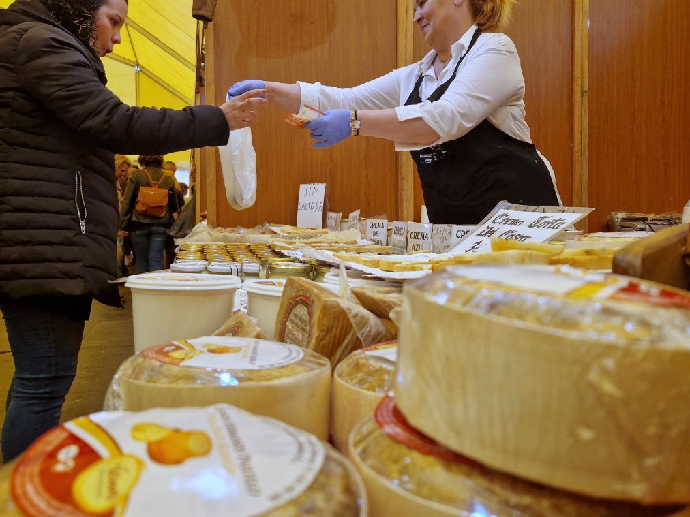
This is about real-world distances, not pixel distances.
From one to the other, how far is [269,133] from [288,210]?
1.81ft

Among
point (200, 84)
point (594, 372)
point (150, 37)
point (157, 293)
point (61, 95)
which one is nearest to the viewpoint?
point (594, 372)

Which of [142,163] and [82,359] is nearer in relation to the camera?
[82,359]

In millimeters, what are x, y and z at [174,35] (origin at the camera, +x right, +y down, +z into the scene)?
(-2713, -3551, 8204)

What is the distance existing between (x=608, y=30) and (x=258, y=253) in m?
3.44

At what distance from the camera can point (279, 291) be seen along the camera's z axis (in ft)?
3.35

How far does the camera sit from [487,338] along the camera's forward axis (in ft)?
1.20

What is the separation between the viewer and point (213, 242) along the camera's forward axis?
8.98 ft

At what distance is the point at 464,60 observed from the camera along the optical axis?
6.37 feet

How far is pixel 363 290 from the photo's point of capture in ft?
2.92

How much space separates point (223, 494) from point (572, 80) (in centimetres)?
437

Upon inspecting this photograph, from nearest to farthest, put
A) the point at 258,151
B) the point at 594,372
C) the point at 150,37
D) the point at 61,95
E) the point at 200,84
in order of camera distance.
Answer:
the point at 594,372 → the point at 61,95 → the point at 258,151 → the point at 200,84 → the point at 150,37

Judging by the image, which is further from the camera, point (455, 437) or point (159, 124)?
point (159, 124)

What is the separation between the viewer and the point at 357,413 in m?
0.58

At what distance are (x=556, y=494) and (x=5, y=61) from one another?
1572 mm

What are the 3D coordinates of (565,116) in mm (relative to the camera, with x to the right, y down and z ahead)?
(1665, -1080, 4060)

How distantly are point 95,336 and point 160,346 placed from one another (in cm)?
427

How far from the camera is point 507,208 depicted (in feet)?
5.11

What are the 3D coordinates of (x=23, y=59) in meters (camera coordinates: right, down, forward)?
(-0.83, -0.52, 1.32)

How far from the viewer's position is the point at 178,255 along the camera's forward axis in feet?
6.75

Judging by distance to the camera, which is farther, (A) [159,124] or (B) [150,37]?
(B) [150,37]

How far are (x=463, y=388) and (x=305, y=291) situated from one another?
1.54ft

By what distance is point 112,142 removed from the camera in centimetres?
141
